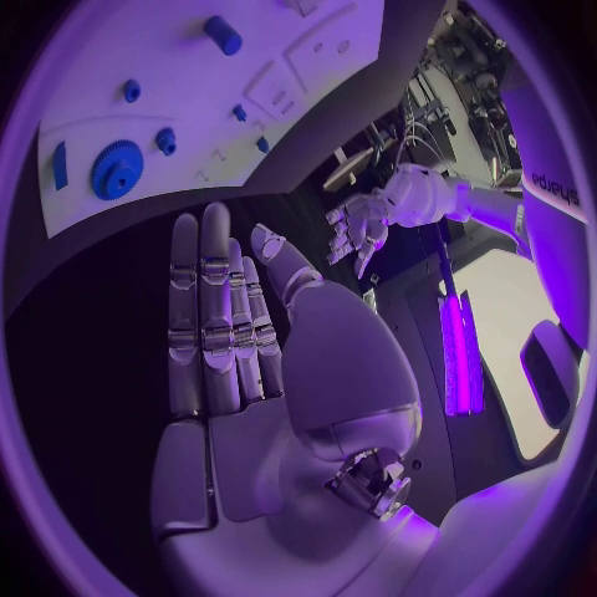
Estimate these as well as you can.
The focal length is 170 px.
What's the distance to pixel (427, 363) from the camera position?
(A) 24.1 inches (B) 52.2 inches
(B) 52.2 inches
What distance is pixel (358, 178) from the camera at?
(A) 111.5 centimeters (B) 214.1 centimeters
(B) 214.1 centimeters
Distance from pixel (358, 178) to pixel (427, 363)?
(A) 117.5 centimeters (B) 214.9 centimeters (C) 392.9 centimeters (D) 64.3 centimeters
(B) 214.9 centimeters
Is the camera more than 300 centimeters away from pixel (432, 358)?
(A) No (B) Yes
(A) No
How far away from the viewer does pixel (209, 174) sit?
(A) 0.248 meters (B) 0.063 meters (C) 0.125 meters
(A) 0.248 meters
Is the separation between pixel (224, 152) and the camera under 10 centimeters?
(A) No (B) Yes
(A) No
